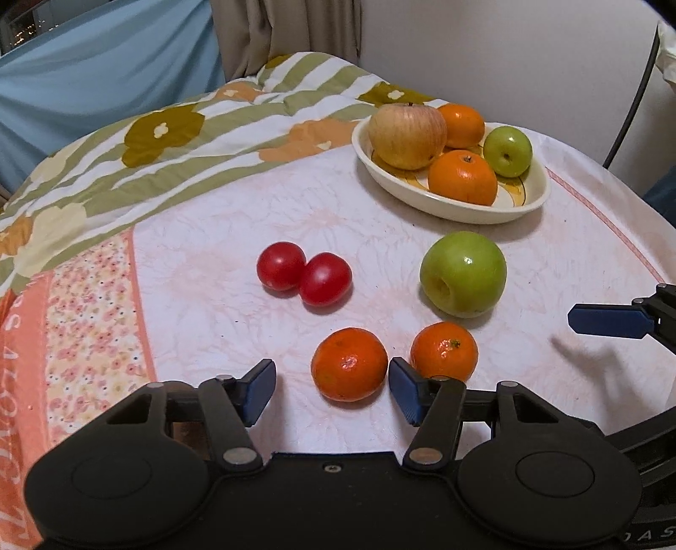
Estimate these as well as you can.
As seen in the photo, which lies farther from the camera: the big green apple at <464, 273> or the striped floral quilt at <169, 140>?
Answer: the striped floral quilt
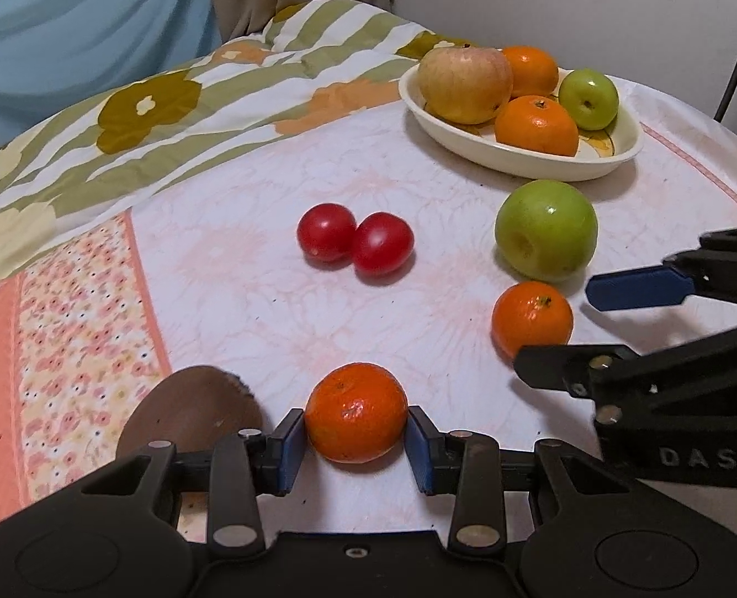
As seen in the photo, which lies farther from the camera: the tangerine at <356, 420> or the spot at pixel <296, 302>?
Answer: the spot at pixel <296, 302>
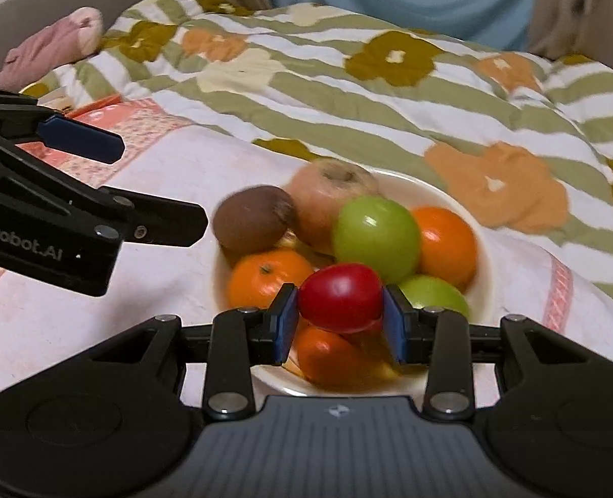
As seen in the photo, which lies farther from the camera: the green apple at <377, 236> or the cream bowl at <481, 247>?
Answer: the cream bowl
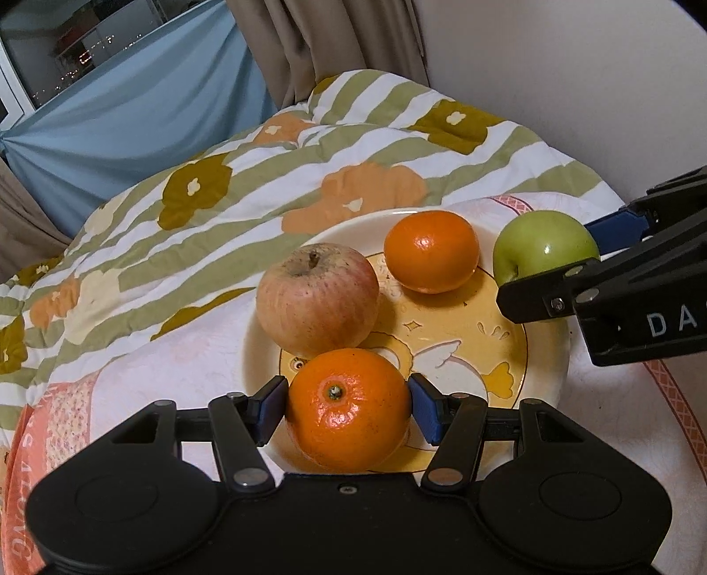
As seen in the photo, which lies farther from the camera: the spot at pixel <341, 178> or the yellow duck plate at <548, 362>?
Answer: the spot at pixel <341, 178>
